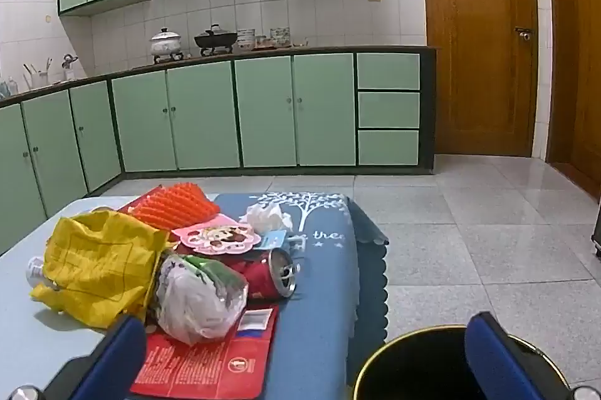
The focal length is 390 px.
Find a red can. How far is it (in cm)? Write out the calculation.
Location: (271, 276)
Edge pixels: (259, 257), (272, 300)
Size in the image = √((272 − 259)² + (300 − 257)²) = 45 px
Real size ≈ 4.6 cm
Depth = focal length × real size ÷ size in the image = 390 × 4.6 ÷ 45 = 39.9 cm
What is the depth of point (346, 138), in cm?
226.2
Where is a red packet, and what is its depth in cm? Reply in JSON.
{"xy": [225, 370], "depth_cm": 29.0}
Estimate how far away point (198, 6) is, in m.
2.51
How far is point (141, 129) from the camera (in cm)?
241.9
